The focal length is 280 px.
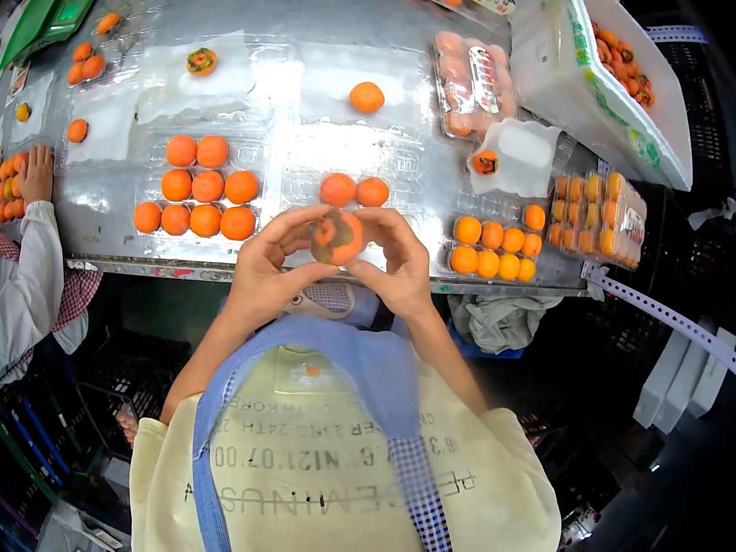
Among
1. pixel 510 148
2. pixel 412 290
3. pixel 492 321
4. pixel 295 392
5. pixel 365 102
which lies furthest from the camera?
pixel 492 321

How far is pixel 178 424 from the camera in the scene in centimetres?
19.8

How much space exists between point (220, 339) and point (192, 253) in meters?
0.229

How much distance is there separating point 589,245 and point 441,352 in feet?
1.276

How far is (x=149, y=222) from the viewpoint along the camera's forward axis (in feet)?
1.100

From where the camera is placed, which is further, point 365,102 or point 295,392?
point 365,102

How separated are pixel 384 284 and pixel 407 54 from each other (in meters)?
0.397

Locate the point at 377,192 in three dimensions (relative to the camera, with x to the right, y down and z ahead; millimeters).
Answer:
(15, -123, 409)

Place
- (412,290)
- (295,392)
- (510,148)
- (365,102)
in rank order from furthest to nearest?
(510,148) > (365,102) > (412,290) > (295,392)

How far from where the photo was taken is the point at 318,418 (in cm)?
19.4

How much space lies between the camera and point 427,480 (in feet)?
0.499

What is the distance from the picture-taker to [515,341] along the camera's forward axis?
1186mm

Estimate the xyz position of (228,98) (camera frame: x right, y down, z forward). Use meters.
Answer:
(-0.205, -0.272, 0.329)

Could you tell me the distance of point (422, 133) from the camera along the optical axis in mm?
428

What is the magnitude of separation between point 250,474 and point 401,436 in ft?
0.361

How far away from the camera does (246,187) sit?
35.9cm

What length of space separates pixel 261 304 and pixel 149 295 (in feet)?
3.784

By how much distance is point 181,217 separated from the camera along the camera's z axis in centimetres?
34.5

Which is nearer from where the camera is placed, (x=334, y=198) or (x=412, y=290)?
(x=412, y=290)

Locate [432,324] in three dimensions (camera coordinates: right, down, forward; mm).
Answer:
(71, 53, 305)

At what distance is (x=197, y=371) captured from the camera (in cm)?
25.2

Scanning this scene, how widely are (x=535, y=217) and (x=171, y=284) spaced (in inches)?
48.81

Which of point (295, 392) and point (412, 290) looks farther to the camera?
point (412, 290)
